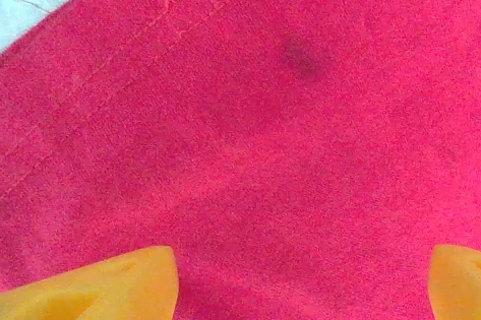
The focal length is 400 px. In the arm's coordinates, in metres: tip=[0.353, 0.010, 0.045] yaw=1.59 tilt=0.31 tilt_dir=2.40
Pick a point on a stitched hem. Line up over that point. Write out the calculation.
Stitched hem: pixel (132, 34)
Going straight down, the gripper lands at: (282, 214)
Gap right in the image ≈ -0.037 m
Gap up in the image ≈ 0.053 m
Image right, in the arm's axes = (cos(yaw), sin(yaw)) = (cos(1.59), sin(1.59)) = (-0.019, 1.000)
Image up, in the arm's axes = (-sin(yaw), cos(yaw)) = (-1.000, -0.019)
Move = gap right * image right + gap up * image up = -0.037 * (-0.019, 1.000) + 0.053 * (-1.000, -0.019) = (-0.052, -0.038) m
Goal = tip + move = (0.353, 0.010) + (-0.052, -0.038) = (0.301, -0.028) m
Length of the move = sqrt((-0.052)^2 + (-0.038)^2) = 0.064 m
Lined up to begin with (within 0.02 m)? 0.064 >= 0.02, so no
